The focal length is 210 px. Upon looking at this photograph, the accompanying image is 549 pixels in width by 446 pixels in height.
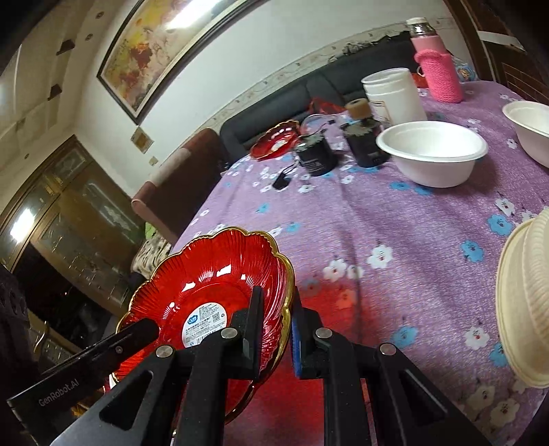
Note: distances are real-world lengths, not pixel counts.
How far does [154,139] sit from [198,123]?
2.231ft

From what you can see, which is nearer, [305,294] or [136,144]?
[305,294]

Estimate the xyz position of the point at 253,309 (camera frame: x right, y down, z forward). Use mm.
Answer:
(-8, 34, 96)

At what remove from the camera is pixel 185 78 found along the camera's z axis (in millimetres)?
1354

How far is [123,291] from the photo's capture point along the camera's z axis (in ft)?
8.15

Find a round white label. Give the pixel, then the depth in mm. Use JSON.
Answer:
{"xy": [206, 324], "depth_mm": 146}

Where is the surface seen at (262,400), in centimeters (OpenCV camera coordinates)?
(-0.8, 14.4, 14.4)

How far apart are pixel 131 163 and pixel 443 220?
3209 mm

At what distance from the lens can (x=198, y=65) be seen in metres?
1.24

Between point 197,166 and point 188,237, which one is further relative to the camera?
point 197,166

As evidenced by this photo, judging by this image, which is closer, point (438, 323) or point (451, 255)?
point (438, 323)

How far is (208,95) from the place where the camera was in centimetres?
147.3

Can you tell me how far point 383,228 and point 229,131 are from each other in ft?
5.24

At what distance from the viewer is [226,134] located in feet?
4.95

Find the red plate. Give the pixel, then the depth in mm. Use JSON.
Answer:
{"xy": [213, 274], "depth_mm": 175}

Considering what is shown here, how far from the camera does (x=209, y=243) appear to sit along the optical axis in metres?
0.18

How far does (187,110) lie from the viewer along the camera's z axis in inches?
63.89

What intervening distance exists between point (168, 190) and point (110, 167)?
2298mm

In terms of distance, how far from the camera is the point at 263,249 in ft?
0.48
